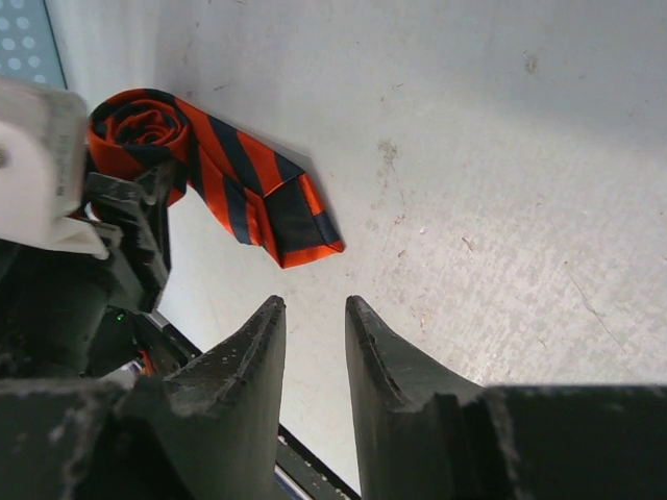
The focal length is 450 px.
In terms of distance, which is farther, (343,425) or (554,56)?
(343,425)

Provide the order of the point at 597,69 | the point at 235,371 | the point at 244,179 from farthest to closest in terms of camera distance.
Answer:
the point at 244,179
the point at 597,69
the point at 235,371

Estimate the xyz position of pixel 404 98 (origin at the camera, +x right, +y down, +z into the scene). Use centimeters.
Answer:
(3.1, -6.6, 19.8)

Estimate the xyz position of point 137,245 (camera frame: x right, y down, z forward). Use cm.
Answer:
(-9.3, -0.2, 20.7)

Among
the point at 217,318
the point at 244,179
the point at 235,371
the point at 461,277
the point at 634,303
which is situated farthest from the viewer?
the point at 217,318

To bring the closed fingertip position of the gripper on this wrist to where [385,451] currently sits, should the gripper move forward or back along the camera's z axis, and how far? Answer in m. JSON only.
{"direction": "back", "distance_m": 0.084}

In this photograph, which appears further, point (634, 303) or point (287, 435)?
point (287, 435)

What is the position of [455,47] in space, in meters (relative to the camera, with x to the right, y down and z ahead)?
(0.047, -0.079, 0.176)

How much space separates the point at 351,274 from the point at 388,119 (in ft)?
0.30

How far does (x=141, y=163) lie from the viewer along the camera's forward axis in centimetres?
25.1

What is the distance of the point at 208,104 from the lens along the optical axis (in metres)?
0.28

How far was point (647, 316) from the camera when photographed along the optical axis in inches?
6.68

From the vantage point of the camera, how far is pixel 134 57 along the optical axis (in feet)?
1.03

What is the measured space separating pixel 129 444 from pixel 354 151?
0.20m

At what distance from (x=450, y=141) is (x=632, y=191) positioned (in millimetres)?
68

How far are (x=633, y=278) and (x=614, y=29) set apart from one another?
8.6 cm

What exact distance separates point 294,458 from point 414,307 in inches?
8.90

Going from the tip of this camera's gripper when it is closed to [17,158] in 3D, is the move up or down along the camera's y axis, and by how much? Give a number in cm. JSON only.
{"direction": "up", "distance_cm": 4.4}

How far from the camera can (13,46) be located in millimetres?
353

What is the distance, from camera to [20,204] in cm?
12.8

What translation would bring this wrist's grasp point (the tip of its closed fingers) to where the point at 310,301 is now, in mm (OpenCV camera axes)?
(-9, 16, 144)

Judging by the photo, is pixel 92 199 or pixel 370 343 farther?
pixel 92 199

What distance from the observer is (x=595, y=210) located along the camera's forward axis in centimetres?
16.7

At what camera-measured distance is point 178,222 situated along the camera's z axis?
36.3cm

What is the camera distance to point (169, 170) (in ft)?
0.87

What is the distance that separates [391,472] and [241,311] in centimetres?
30.5

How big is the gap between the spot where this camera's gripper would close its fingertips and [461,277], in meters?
0.09
